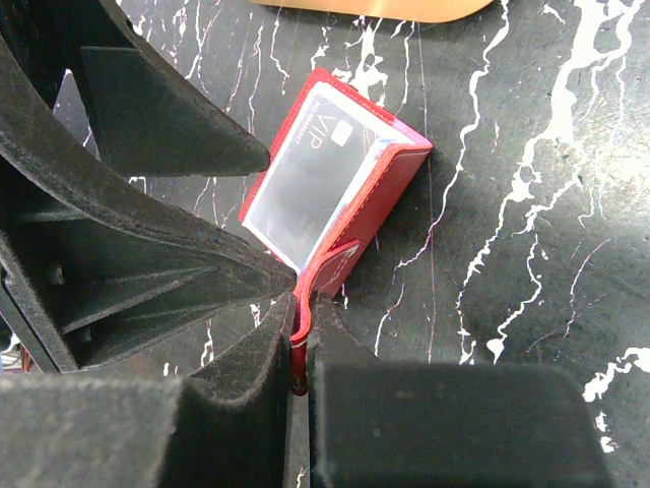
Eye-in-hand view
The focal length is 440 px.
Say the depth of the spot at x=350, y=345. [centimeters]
9.5 centimeters

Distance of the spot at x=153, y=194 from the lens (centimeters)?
34.1 centimeters

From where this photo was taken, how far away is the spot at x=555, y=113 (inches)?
7.1 inches

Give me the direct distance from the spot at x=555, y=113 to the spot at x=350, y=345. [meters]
0.144 meters

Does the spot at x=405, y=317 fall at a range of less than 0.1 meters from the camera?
no

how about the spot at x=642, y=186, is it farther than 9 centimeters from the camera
yes

